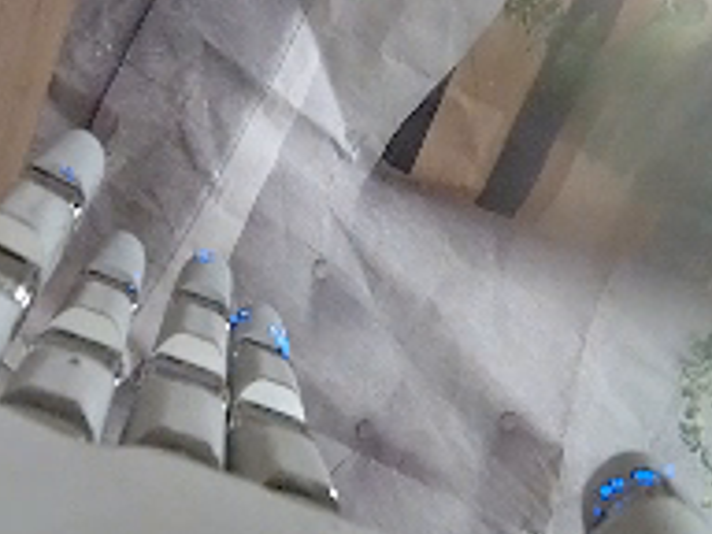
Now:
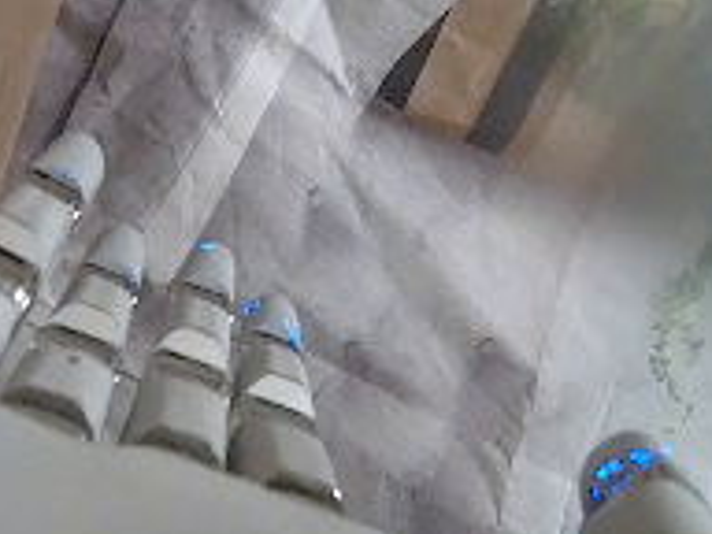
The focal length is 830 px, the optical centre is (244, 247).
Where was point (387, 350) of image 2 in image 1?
[402, 428]
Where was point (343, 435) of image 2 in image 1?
[358, 521]
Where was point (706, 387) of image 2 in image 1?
out of view
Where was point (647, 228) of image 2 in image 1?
[670, 289]
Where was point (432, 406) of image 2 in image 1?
[452, 486]
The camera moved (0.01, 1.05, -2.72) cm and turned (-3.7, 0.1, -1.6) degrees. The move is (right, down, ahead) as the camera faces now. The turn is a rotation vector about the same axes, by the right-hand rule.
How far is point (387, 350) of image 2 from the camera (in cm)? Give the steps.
Same point in image 1: (402, 428)
Lens distortion: small, but non-square pixels can throw off triangulation
Depth by eye: about 57.9 cm
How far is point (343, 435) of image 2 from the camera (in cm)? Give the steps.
Same point in image 1: (358, 521)
Lens distortion: small, but non-square pixels can throw off triangulation
Depth by eye: about 57.2 cm
